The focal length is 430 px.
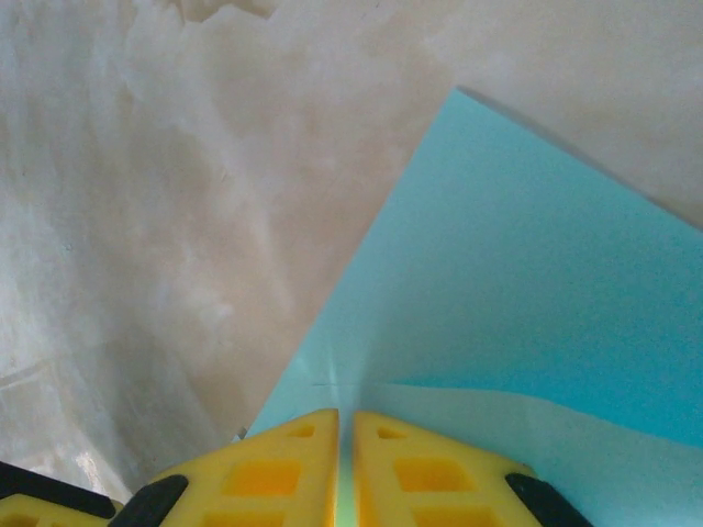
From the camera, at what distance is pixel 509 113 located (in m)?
0.070

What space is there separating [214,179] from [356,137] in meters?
0.048

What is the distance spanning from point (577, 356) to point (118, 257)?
0.148 metres

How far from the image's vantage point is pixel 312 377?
101 millimetres

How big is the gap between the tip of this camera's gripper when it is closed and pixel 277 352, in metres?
0.028

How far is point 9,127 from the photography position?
0.685 feet

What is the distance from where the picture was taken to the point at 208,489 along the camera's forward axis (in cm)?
6.1

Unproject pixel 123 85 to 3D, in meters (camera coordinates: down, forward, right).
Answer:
(-0.061, 0.142, -0.076)

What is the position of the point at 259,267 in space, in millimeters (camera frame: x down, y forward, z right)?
(0, 109, -23)

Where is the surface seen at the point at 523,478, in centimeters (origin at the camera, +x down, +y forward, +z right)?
(3.1, 6.3, 2.5)

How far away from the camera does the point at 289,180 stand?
10.1 cm

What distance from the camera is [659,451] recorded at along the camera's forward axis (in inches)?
2.43

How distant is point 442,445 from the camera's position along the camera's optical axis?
0.240 ft

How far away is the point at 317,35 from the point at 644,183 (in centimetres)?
6.9

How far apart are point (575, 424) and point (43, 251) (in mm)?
221

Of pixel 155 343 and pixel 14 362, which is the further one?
pixel 14 362

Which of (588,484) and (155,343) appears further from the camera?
(155,343)

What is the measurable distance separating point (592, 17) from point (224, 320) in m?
0.104

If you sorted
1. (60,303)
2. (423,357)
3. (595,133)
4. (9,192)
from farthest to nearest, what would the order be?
(9,192) → (60,303) → (423,357) → (595,133)

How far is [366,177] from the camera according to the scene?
3.46 inches

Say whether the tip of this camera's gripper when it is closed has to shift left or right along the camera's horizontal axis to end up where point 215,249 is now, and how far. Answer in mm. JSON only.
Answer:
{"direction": "left", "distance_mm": 38}

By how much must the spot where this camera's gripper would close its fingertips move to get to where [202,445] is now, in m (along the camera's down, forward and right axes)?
(0.019, 0.038, -0.046)

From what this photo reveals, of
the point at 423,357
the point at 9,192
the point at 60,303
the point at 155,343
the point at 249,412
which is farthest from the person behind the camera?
the point at 9,192

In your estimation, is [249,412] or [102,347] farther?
[102,347]

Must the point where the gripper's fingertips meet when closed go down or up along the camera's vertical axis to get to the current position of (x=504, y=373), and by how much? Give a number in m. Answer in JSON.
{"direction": "up", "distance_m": 0.017}

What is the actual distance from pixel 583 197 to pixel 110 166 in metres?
0.150

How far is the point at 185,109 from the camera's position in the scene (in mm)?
123
